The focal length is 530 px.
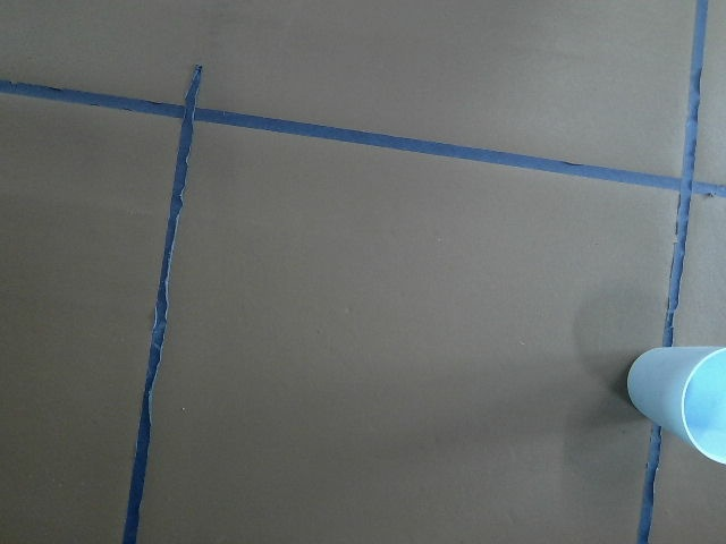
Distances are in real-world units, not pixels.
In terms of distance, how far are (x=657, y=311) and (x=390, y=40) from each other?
11.97 inches

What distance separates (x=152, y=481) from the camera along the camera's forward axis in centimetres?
39.8

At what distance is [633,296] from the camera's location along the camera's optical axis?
42.3cm

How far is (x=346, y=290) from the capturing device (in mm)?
410

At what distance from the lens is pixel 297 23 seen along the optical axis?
413 mm

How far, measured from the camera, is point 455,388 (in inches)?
16.28

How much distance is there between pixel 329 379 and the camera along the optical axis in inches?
16.07

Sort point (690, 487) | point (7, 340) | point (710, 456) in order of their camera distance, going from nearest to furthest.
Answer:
1. point (710, 456)
2. point (7, 340)
3. point (690, 487)

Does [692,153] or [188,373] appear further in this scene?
[692,153]

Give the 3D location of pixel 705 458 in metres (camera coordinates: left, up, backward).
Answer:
(-0.276, -0.149, -0.425)

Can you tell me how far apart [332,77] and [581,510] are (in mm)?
394

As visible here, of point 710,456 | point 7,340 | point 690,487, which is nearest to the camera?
point 710,456

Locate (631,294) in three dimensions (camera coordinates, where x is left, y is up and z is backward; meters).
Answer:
(-0.215, -0.015, -0.423)

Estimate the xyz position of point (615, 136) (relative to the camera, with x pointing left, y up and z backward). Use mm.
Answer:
(-203, 112, -425)

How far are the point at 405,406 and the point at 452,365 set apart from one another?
48 millimetres

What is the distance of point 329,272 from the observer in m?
0.410

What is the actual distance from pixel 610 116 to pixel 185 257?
356 mm

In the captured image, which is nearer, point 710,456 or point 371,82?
point 710,456

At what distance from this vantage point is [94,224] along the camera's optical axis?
40.0cm

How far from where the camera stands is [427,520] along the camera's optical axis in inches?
16.10

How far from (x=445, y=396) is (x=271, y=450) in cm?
14.0

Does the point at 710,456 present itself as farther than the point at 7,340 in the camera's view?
No

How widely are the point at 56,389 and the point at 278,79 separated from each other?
29.0cm
